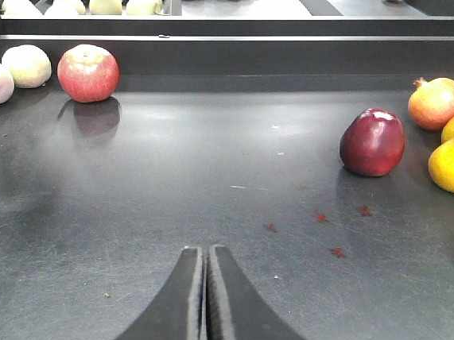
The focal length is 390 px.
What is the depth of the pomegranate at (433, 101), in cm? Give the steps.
Real size: about 7.7 cm
Endpoints: (433, 79), (433, 130)
Size in the image = 130 - 79 = 51 px
Depth = focal length * real size / size in the image = 390 * 7.7 / 51 = 58.9 cm
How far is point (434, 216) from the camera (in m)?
0.477
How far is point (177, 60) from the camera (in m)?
0.792
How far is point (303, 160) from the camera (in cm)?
56.9
